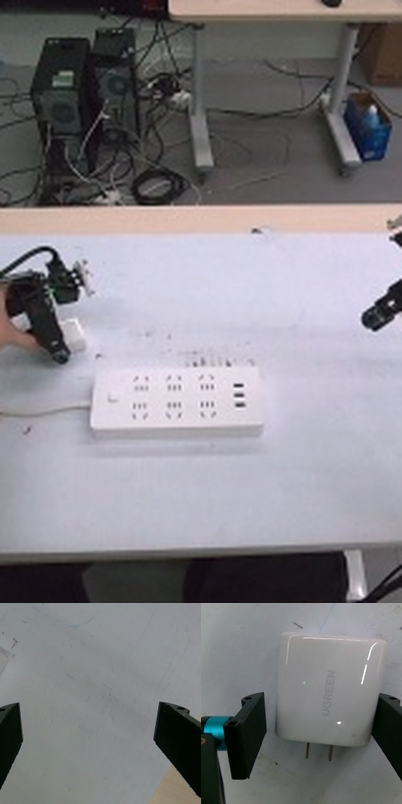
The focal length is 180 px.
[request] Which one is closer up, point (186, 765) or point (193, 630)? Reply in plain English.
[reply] In this photo, of point (186, 765) and point (193, 630), the one closer to the camera is point (186, 765).
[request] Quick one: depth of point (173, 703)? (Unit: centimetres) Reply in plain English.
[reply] In this image, the depth of point (173, 703) is roughly 27.1 cm.
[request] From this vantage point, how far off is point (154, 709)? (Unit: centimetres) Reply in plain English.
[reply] Looking through the camera, point (154, 709) is about 26.8 cm away.
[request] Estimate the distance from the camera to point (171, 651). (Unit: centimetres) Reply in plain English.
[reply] The camera depth at point (171, 651) is 27.3 cm.
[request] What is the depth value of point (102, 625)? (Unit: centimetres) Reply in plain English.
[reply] The camera is separated from point (102, 625) by 26.3 cm.
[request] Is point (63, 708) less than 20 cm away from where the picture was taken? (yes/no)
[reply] no
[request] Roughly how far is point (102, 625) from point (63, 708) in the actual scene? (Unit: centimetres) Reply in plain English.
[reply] Going straight from point (102, 625) to point (63, 708) covers 13.1 cm.
